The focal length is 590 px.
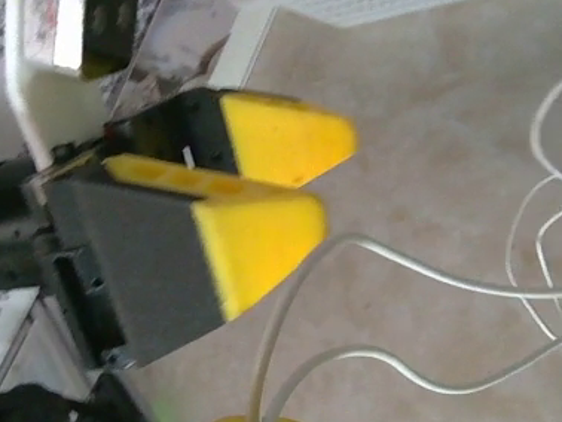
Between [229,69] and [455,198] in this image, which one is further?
[229,69]

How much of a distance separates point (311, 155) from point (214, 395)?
0.29 metres

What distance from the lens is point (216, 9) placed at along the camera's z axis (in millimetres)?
599

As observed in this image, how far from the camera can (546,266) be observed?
34.1 cm

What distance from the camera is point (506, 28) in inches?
16.21

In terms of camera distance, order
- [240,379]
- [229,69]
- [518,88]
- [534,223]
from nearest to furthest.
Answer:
[534,223] → [518,88] → [240,379] → [229,69]

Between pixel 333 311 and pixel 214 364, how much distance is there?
0.417 feet

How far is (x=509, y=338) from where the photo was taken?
13.45 inches

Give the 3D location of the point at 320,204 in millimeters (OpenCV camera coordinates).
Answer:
(11, -2, 166)

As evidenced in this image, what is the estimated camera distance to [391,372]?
382mm

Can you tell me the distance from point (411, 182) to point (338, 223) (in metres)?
0.07

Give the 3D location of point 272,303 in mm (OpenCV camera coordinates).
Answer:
(-7, 75, 471)

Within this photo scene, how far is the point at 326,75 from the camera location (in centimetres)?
51.7

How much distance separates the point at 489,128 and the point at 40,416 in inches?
15.26

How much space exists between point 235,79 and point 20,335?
0.45 m

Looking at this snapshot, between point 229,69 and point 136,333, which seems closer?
point 136,333

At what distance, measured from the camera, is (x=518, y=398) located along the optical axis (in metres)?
0.33

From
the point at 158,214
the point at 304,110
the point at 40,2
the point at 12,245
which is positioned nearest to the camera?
the point at 158,214

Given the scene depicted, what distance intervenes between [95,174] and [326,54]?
1.309ft

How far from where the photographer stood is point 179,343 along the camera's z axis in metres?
0.16

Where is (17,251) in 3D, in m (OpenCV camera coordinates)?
(-0.103, 0.016, 0.221)

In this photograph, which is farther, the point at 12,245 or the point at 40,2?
the point at 12,245

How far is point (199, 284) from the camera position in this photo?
156 mm
